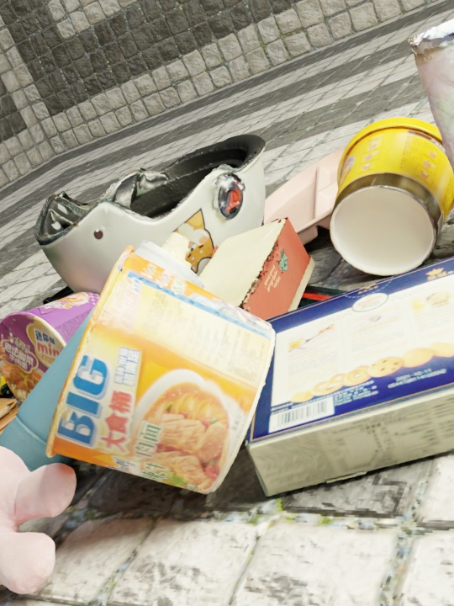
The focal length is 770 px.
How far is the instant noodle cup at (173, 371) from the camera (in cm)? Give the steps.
Endpoints: (198, 285), (124, 473)
Actual size ≈ 13.5 cm
Size in pixels = √((198 − 124)² + (473 − 285)²) = 202 px
Depth = focal length × actual size / size in pixels = 770 × 13.5 / 202 = 51.5 cm
